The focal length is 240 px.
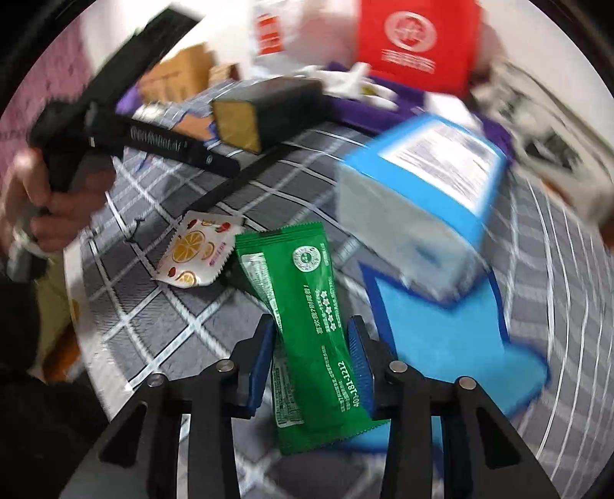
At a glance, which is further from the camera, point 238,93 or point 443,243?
point 238,93

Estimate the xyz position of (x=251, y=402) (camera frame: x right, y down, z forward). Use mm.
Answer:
(-19, 44, 63)

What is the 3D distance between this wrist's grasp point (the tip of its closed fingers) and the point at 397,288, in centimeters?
5.5

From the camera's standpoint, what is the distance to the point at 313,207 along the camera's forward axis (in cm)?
17.7

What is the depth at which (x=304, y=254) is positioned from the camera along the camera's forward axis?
0.408ft

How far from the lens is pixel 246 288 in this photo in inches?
5.56

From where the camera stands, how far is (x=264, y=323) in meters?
0.108

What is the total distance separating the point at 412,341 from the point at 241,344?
3.53 inches

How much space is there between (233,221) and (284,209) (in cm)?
4.0

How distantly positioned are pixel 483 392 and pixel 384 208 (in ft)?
0.333

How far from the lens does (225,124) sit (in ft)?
0.724

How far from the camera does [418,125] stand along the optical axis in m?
0.156

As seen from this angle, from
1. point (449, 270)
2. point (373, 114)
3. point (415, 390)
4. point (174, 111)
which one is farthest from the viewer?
point (174, 111)

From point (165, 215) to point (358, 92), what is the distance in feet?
0.996

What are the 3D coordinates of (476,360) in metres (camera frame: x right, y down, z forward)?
(0.097, 0.059, 0.106)

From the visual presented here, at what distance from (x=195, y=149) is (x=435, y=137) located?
169mm

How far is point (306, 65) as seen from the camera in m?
0.363

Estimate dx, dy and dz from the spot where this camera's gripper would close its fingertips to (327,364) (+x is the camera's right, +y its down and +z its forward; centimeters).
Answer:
(0.6, 1.2, -2.5)

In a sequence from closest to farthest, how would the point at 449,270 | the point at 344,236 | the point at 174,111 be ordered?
the point at 449,270
the point at 344,236
the point at 174,111

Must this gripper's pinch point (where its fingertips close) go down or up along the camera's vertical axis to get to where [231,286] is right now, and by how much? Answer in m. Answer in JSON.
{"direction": "up", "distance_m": 0.021}

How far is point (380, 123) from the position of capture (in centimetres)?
22.8

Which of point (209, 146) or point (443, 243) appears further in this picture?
point (209, 146)

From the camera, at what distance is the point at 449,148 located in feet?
0.444

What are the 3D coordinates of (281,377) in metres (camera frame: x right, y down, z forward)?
(-0.015, 0.055, 0.102)

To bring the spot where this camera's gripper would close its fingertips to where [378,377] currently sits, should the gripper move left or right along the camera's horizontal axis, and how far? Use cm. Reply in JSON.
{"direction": "right", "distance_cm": 2.2}

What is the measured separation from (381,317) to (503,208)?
0.194 metres
